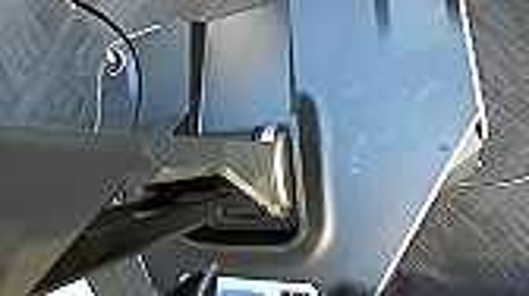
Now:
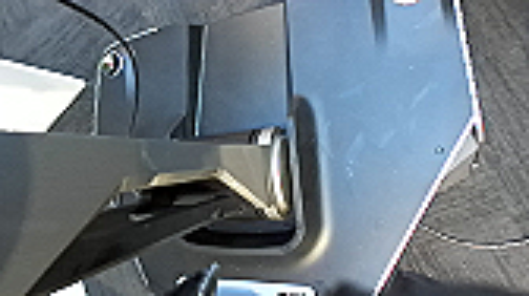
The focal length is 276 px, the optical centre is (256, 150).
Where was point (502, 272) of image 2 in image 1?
out of view
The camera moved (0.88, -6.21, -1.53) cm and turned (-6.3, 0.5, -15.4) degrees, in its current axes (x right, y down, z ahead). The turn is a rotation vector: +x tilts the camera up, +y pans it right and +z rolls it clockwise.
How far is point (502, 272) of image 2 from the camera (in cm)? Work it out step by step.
In image 1: out of view, so can't triangulate
Depth by eye ≈ 54.7 cm
